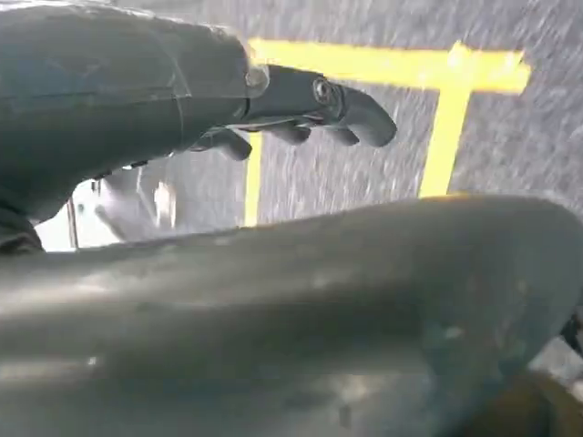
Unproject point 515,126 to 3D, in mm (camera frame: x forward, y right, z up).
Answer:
(339, 200, 83)

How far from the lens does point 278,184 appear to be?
1.891ft

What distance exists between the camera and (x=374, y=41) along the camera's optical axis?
442mm

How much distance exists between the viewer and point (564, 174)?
313mm

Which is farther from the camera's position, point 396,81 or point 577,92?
point 396,81

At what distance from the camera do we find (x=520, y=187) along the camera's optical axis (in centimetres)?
33.8

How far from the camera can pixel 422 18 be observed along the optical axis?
399mm

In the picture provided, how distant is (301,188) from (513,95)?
0.281 m

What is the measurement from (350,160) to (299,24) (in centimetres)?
21.2

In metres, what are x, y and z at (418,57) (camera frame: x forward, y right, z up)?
(0.404, 0.134, 0.169)

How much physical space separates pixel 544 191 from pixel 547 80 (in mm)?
94

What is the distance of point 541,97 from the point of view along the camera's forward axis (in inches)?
12.69

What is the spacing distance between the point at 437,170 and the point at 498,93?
0.294 ft

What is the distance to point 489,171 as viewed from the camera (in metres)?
0.357

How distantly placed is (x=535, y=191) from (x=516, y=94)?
8.9 centimetres

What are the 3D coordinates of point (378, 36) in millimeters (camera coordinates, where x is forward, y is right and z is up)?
(439, 99, 207)

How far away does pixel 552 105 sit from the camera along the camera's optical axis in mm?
317

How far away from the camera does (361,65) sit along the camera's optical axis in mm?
457

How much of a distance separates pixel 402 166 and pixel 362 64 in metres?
0.134
